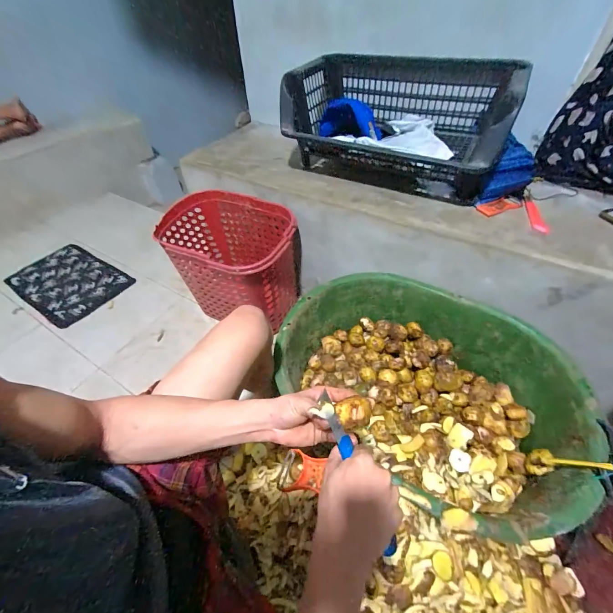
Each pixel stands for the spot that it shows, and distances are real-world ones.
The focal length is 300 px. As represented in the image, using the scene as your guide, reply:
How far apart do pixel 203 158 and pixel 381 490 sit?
45.61 inches

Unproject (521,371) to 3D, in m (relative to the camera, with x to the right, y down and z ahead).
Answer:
(0.571, 0.172, 0.798)

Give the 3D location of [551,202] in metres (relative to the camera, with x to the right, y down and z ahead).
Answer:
(0.686, -0.290, 0.844)

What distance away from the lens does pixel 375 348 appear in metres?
0.910

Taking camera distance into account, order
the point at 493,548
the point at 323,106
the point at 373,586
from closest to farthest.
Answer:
the point at 373,586 < the point at 493,548 < the point at 323,106

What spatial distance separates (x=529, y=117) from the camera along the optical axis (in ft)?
4.562

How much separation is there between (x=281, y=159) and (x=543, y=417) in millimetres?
1101

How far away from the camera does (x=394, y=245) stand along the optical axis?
89.0cm

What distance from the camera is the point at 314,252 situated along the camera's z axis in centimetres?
105.3

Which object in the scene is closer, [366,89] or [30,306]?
[366,89]

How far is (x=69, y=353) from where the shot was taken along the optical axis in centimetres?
116.1

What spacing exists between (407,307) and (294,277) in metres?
0.419

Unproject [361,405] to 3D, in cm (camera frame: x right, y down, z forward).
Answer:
(7.1, 12.7, 38.5)

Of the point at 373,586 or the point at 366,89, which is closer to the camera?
the point at 373,586

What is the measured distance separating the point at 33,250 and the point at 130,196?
2.662 ft

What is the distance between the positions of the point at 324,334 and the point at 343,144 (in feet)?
1.814

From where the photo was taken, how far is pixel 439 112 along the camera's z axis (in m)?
0.952

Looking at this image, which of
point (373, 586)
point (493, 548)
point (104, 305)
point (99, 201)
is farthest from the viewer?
point (99, 201)

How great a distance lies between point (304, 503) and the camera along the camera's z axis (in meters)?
0.644

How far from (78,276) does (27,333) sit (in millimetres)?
315

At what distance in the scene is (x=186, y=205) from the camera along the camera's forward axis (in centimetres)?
110.0

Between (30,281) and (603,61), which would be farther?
(30,281)

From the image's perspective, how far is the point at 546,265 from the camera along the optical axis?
685 millimetres
